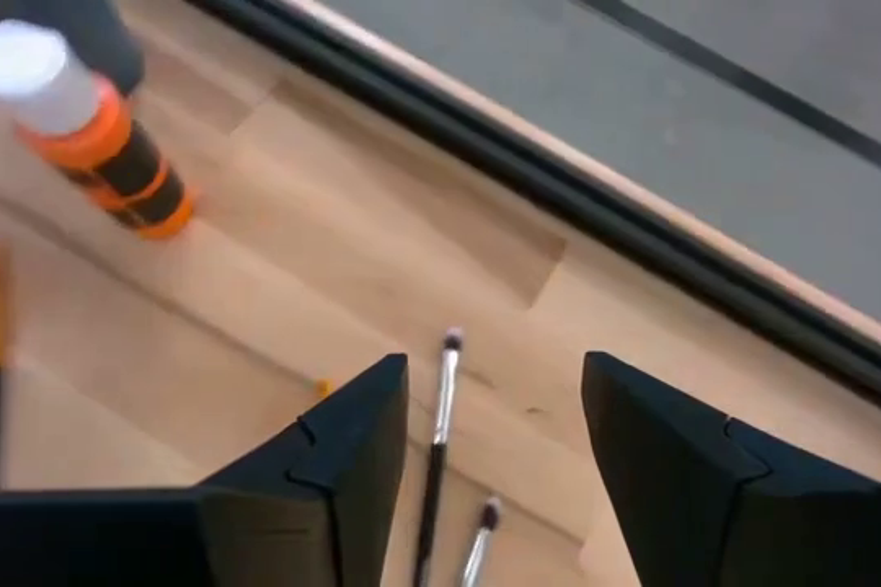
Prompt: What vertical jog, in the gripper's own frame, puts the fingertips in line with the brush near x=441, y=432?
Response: 3.3 inches down

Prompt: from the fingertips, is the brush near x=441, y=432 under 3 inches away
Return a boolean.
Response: false

